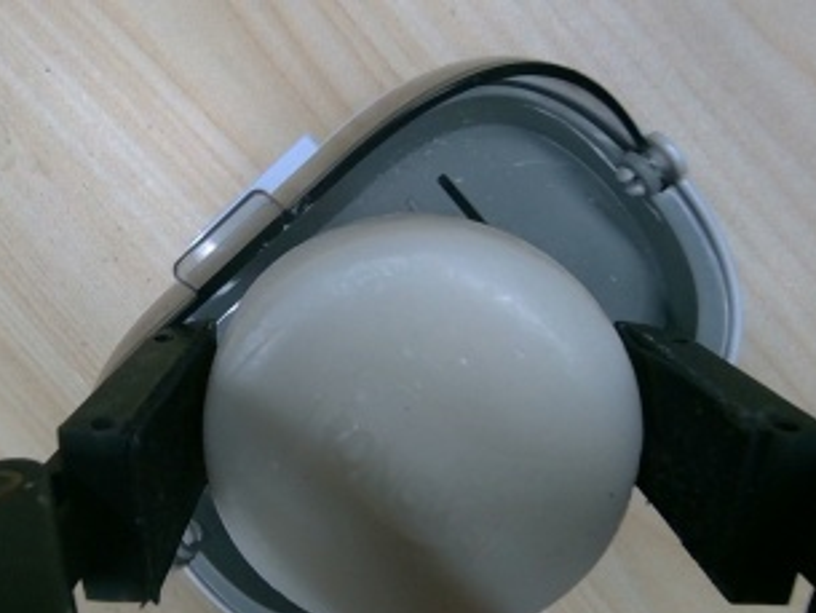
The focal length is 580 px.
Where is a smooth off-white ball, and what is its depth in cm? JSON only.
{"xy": [421, 424], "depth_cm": 7.2}
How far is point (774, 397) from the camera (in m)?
0.072
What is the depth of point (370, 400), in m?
0.072
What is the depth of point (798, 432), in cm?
6.5
